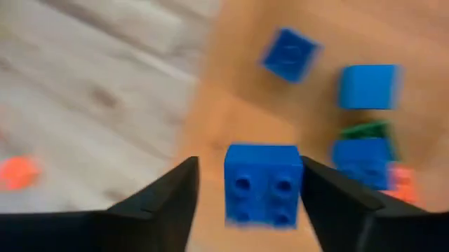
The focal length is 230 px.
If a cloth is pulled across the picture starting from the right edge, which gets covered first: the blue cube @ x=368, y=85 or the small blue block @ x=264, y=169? the blue cube
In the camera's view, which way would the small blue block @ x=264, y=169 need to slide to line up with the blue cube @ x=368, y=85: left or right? right
